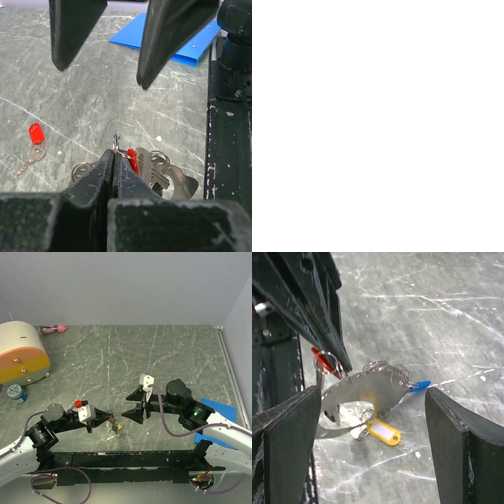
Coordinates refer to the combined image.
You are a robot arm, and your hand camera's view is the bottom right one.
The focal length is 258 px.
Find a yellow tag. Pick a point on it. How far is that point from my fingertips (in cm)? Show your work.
Where the fingertips would meet: pixel (372, 393), depth ≈ 14.9 cm
Yellow tag: pixel (383, 431), depth ≈ 33.8 cm
Ahead = object depth − fingertip depth = 33.8 − 14.9 = 18.9 cm
Right of the fingertips ≈ 0.6 cm
Down from the fingertips ≈ 7.4 cm
Straight-line distance = √(ahead² + right² + down²) = √(18.9² + 0.6² + 7.4²) = 20.3 cm
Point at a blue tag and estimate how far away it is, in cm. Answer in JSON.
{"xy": [419, 386], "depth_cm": 36.2}
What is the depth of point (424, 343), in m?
0.401
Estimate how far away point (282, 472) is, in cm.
9.5
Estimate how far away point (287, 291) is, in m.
0.171
